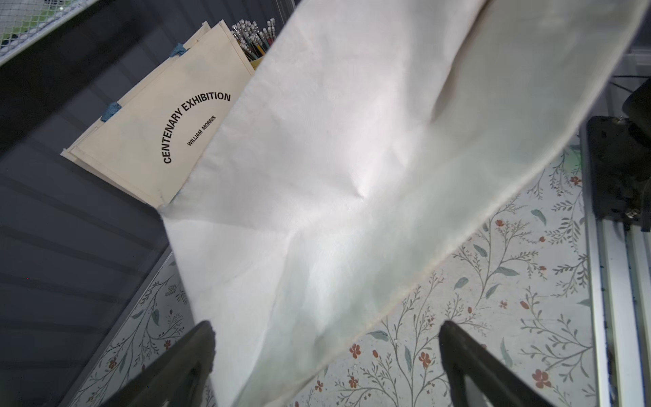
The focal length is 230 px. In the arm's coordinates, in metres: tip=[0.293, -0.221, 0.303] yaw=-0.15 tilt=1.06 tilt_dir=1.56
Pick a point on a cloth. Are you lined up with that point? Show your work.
Cloth: pixel (347, 177)
Where the gripper would land if lowered straight down: (374, 351)
Error right in the picture ~ 0.011 m (measured parallel to the ground, though from here the point appears left of the landing spot)
Error up in the picture ~ 0.087 m
Picture right, in the arm's axes = (cos(yaw), sin(yaw)) = (cos(-0.15), sin(-0.15)) = (0.989, -0.149)
Picture up, in the arm's axes = (-sin(yaw), cos(yaw)) = (0.149, 0.989)
Move = error right * picture right + error up * picture up = 0.011 * (0.989, -0.149) + 0.087 * (0.149, 0.989) = (0.024, 0.084) m
New position = tip + move = (0.293, -0.221) + (0.024, 0.084) = (0.317, -0.137) m
Distance to move = sqrt(0.024**2 + 0.084**2) = 0.087 m
Lined up (within 0.02 m)? 0.087 >= 0.02, so no
